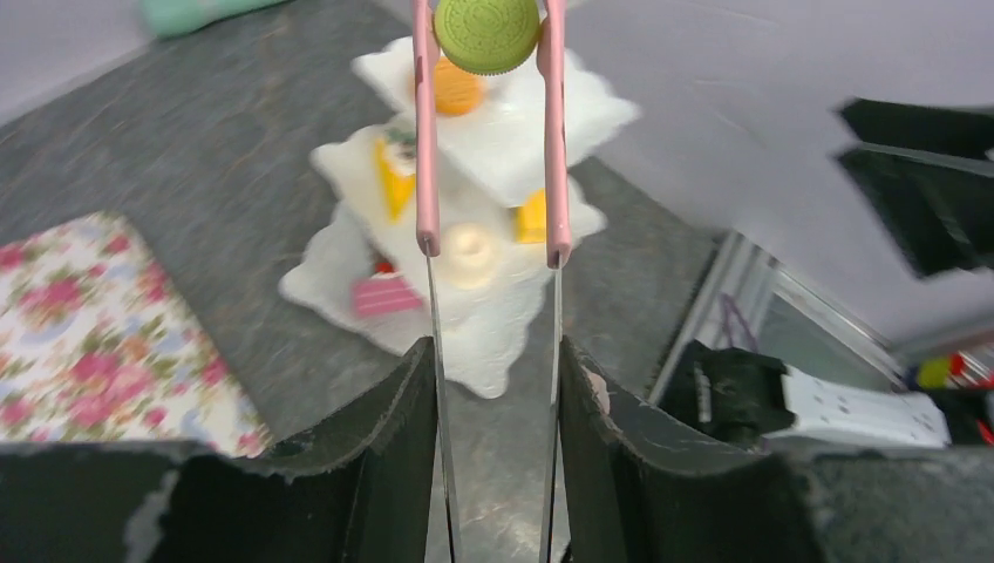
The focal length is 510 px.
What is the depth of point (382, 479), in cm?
7.1
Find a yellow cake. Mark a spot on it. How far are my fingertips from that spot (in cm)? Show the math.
Where the fingertips would meet: at (498, 346), depth ≈ 14.9 cm
Yellow cake: at (395, 143), depth ≈ 42.1 cm
Ahead = object depth - fingertip depth = 42.1 - 14.9 = 27.2 cm
Right of the fingertips ≈ -8.9 cm
Down from the fingertips ≈ -13.4 cm
Distance = sqrt(ahead^2 + right^2 + down^2) = sqrt(27.2^2 + (-8.9)^2 + (-13.4)^2) = 31.6 cm
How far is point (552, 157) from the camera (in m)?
0.16
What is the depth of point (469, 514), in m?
0.47
